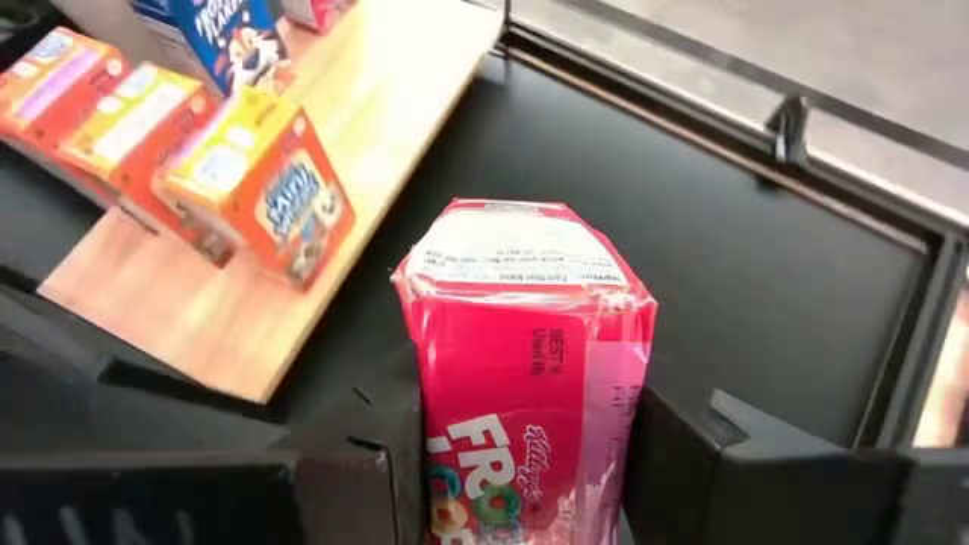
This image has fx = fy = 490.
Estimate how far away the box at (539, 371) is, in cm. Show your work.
Physical size: about 3.6 cm
Opposite edges: (420, 371), (645, 371)
Size in pixels = 645 - 420 = 225 px
Distance from the camera = focal length * physical size / size in pixels = 490 * 3.6 / 225 = 7.8 cm
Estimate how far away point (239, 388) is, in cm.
32.4
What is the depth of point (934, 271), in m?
0.392
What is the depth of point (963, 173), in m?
1.397
